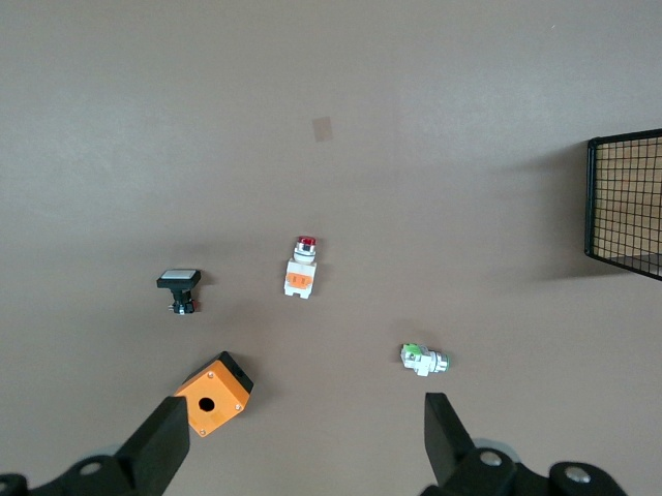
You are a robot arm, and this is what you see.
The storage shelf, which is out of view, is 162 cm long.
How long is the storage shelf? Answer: 162 cm
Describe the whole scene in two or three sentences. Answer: A plain grey surface is seen from above, with a few small parts spread across it, including an orange box with a dark round hole and pieces in white and black. A black wire mesh basket is partly visible on the right. Two black gripper fingers reach in from the bottom of the picture.
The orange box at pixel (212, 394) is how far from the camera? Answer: 53.6 centimetres
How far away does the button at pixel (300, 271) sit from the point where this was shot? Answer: 53.4 centimetres
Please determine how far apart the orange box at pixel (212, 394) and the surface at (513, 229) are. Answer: 46.4 centimetres
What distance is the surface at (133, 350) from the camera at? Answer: 59.3 centimetres
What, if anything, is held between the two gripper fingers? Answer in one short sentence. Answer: The gripper isn't holding anything between its fingers.
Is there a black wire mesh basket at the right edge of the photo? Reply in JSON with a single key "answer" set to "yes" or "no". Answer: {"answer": "yes"}
